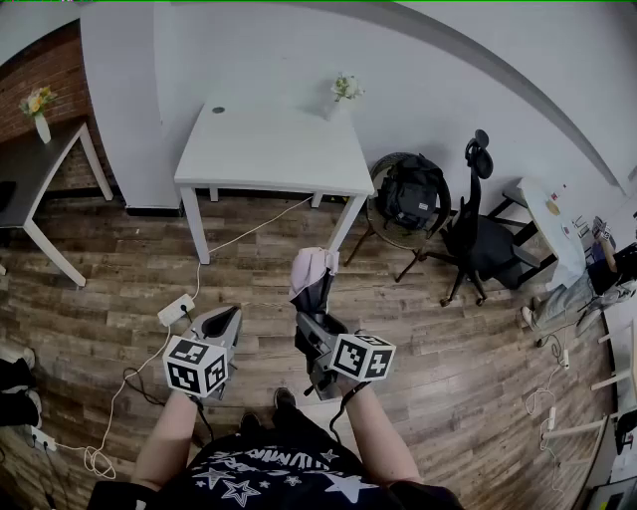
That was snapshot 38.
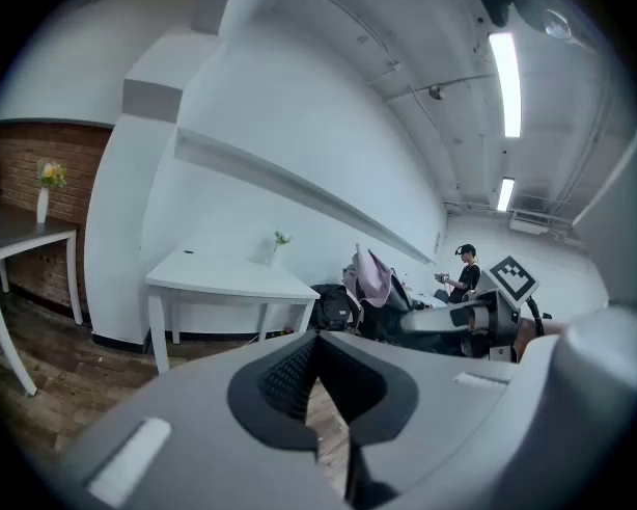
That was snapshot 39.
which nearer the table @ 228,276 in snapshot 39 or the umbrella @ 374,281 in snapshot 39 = The umbrella
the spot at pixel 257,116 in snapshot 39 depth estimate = 794 mm
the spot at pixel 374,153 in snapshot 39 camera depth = 1502 mm
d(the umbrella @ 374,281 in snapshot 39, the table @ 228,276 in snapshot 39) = 703 mm
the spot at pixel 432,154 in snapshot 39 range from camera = 2127 mm
